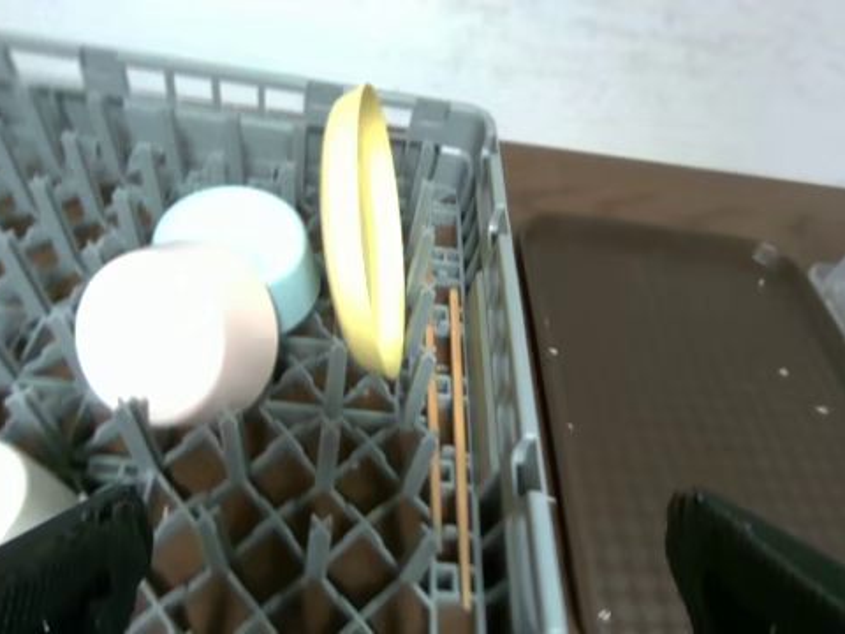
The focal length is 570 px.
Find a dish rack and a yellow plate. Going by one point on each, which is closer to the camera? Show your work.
Dish rack: pixel (331, 481), depth ≈ 36.3 cm
Yellow plate: pixel (361, 238), depth ≈ 28.8 cm
Depths: 28.8 < 36.3
Closer: yellow plate
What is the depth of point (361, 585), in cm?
33.7
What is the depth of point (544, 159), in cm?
65.4
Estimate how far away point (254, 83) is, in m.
0.495
